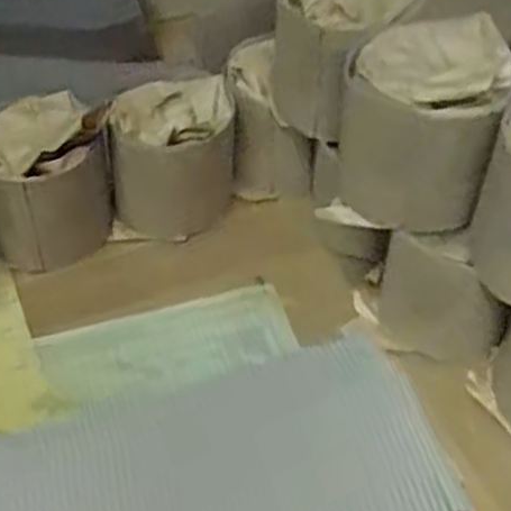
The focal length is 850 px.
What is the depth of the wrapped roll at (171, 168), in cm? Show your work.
Endpoints: (171, 80), (171, 241)
True size ≈ 12.5 cm
Size in the image = 241 - 80 = 161 px
Depth = focal length · true size / size in the image = 850 · 12.5 / 161 = 66.0 cm
